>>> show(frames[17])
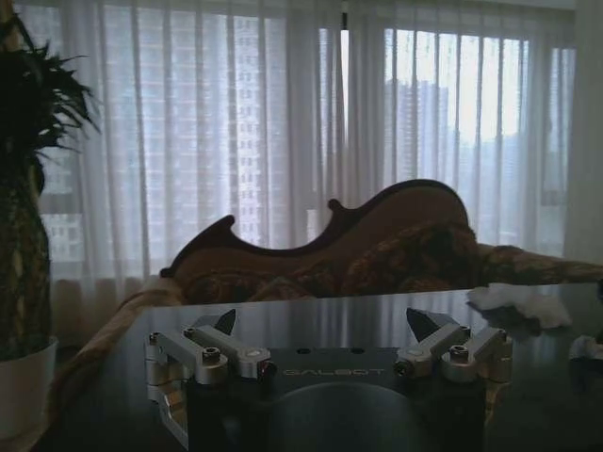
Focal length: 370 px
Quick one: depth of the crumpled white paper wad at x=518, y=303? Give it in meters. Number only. 0.60
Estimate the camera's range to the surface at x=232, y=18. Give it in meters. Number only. 2.33
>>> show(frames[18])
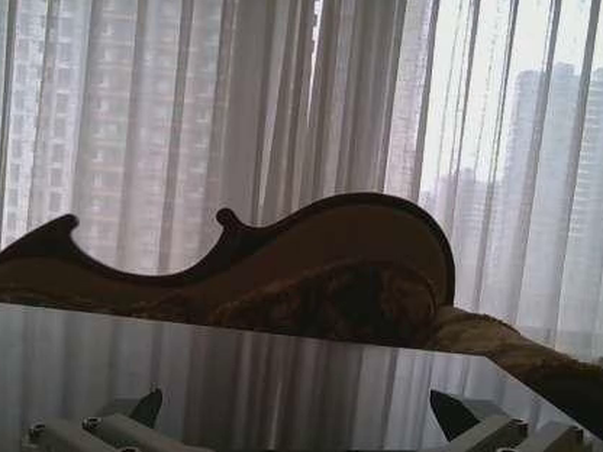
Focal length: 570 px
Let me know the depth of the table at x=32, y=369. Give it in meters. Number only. 0.44
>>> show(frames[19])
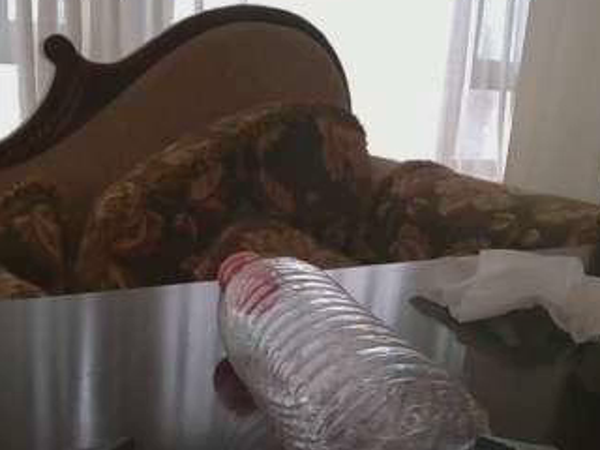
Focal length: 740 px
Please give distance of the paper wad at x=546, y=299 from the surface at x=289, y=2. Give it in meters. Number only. 2.24
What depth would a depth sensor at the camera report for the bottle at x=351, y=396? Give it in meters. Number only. 0.24
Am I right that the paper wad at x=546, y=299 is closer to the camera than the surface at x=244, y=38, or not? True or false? True.
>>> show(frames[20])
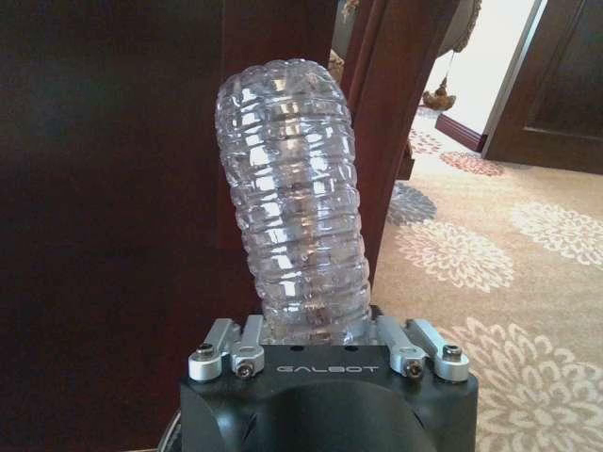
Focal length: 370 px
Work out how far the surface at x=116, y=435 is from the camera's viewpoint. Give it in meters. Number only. 0.45
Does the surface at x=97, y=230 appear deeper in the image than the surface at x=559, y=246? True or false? False.
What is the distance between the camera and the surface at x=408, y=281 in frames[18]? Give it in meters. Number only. 1.70
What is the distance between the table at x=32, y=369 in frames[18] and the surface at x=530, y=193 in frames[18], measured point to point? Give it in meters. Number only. 2.49
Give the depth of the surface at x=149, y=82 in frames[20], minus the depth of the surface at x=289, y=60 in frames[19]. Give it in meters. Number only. -1.25
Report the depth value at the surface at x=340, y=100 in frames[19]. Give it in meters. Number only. 1.95
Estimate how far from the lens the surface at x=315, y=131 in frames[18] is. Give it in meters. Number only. 2.55
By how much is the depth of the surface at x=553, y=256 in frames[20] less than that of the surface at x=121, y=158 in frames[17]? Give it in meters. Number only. 1.19
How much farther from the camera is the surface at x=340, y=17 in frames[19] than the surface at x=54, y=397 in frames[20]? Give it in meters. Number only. 2.21
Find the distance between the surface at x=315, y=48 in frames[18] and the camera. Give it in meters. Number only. 2.57
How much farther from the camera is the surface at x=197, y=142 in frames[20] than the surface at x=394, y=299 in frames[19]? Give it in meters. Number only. 0.17
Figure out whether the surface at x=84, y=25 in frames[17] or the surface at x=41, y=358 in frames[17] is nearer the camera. surface at x=41, y=358 in frames[17]
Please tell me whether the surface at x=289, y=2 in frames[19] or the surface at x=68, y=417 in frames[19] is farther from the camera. surface at x=289, y=2 in frames[19]
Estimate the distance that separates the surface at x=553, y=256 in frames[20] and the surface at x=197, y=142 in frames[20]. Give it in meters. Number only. 1.05
